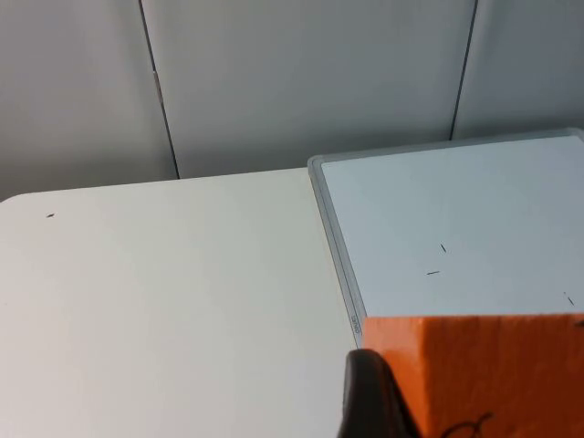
Order the surface at (427,380) and the surface at (130,160) by distance to the camera: which is closest?
Answer:
The surface at (427,380)
How far away does the surface at (78,78) sit from the point where this was shot? In m, please.
Answer:
0.72 m
How far from the camera would you say the surface at (236,172) is? In m, please.
Answer:
0.83 m
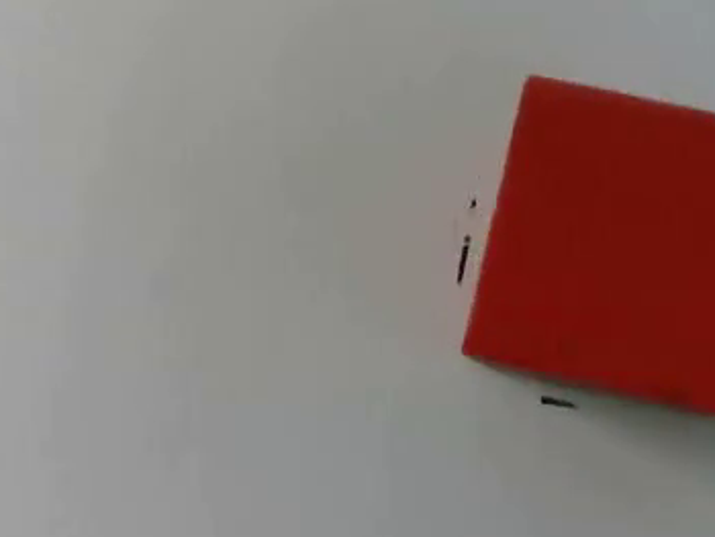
How far away does the surface at (135,243) sit from the point where this was shot? In m, please.
Answer:
0.27 m
How far from the camera would you say the surface at (193,464) is? In m, please.
Answer:
0.27 m
